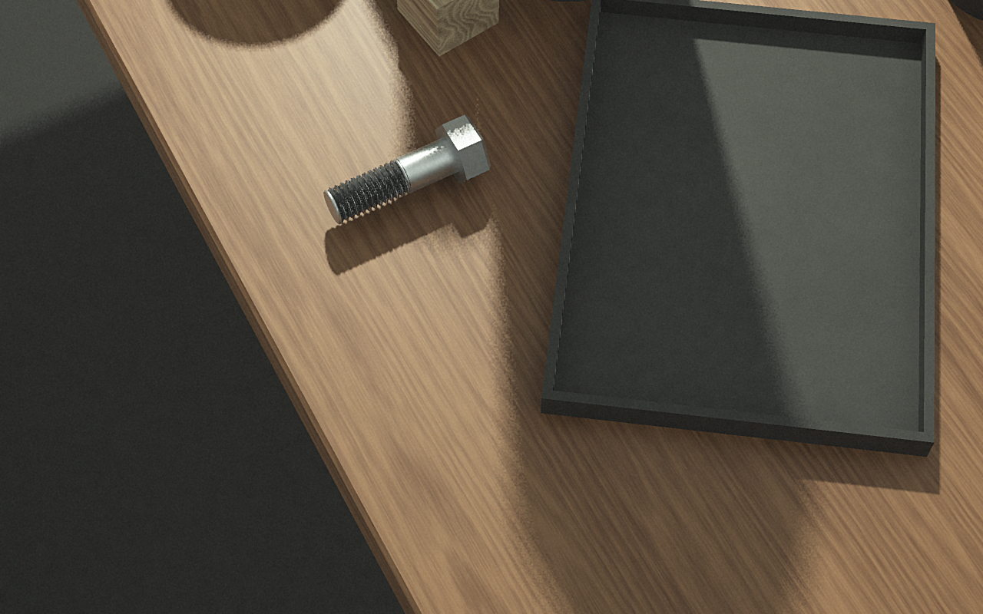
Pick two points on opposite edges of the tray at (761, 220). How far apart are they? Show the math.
Actual span ≈ 14.9 cm
Edges: (567, 198), (934, 240)
Span in pixels = √((934 - 567)² + (240 - 198)²) = 369 px
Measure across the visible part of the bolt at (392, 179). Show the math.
Actual span ≈ 6.9 cm
Edges: (328, 208), (483, 139)
Span in pixels = √((483 - 328)² + (208 - 139)²) = 170 px
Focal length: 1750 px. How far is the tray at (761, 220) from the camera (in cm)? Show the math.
Depth = focal length × actual span / span in pixels = 1750 × 14.9 / 369 = 70.7 cm
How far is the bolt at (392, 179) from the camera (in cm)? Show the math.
Depth = focal length × actual span / span in pixels = 1750 × 6.9 / 170 = 71.0 cm
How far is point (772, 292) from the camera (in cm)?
70.7
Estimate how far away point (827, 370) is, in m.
0.69
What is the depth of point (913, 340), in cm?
69.6
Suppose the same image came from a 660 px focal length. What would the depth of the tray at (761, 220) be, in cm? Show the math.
Depth = focal length × actual span / span in pixels = 660 × 14.9 / 369 = 26.7 cm
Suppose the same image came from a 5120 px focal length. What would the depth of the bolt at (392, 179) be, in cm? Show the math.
Depth = focal length × actual span / span in pixels = 5120 × 6.9 / 170 = 207.8 cm
